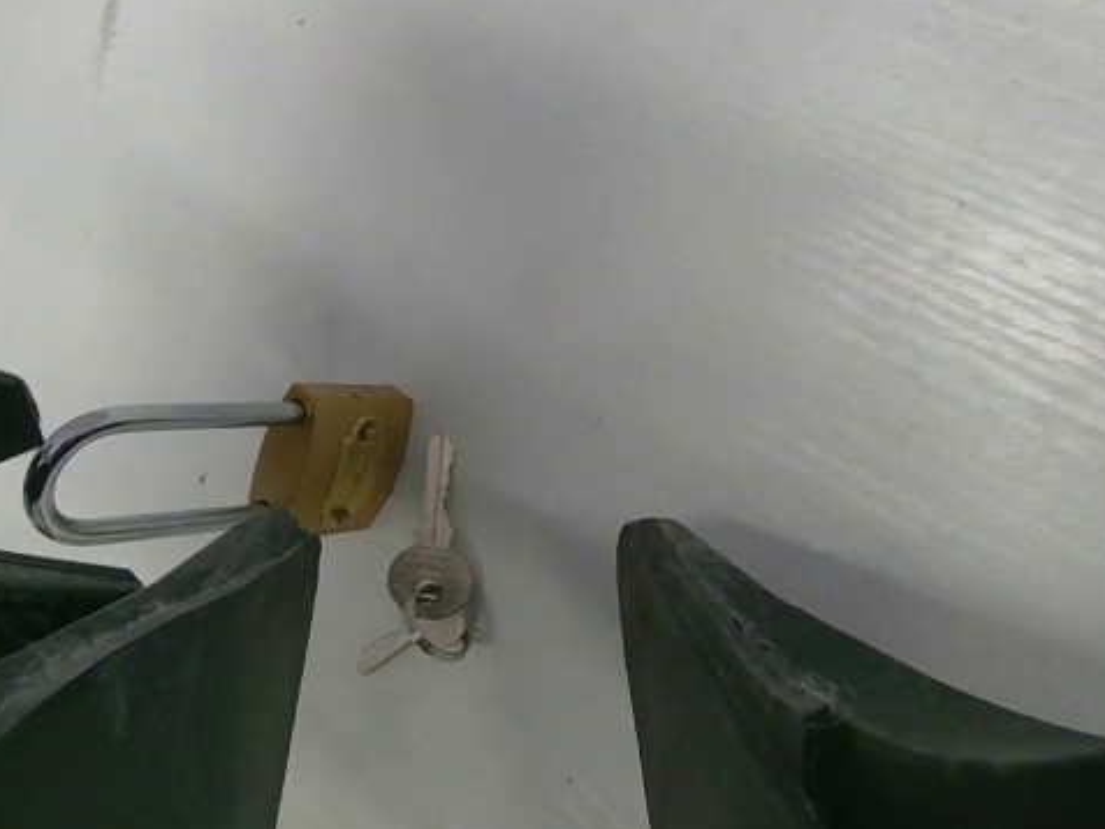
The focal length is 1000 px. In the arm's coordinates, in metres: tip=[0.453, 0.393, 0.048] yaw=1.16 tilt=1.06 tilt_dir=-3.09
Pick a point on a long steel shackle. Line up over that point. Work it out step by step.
Long steel shackle: at (133, 475)
Spot straight below the gripper: (573, 522)
Offset right in the picture ≈ -0.133 m
Offset up in the picture ≈ 0.004 m
Picture right, in the arm's axes = (cos(yaw), sin(yaw)) = (cos(1.16), sin(1.16)) = (0.399, 0.917)
Picture up, in the arm's axes = (-sin(yaw), cos(yaw)) = (-0.917, 0.399)
Move = offset right × picture right + offset up × picture up = -0.133 × (0.399, 0.917) + 0.004 × (-0.917, 0.399) = (-0.057, -0.120) m
Goal = tip + move = (0.453, 0.393) + (-0.057, -0.120) = (0.396, 0.273) m
Length of the move = √((-0.057)² + (-0.120)²) = 0.133 m
Lined up to begin with (within 0.02 m)? 0.133 ≥ 0.02, so no
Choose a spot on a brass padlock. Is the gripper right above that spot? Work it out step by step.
Brass padlock: at (332, 450)
Spot straight below the gripper: (573, 522)
Offset right in the picture ≈ -0.039 m
Offset up in the picture ≈ 0.011 m
Picture right, in the arm's axes = (cos(yaw), sin(yaw)) = (cos(1.16), sin(1.16)) = (0.399, 0.917)
Picture up, in the arm's axes = (-sin(yaw), cos(yaw)) = (-0.917, 0.399)
Move = offset right × picture right + offset up × picture up = -0.039 × (0.399, 0.917) + 0.011 × (-0.917, 0.399) = (-0.026, -0.031) m
Goal = tip + move = (0.453, 0.393) + (-0.026, -0.031) = (0.427, 0.362) m
Length of the move = √((-0.026)² + (-0.031)²) = 0.040 m
Lined up (within 0.02 m)? 0.040 ≥ 0.02, so no
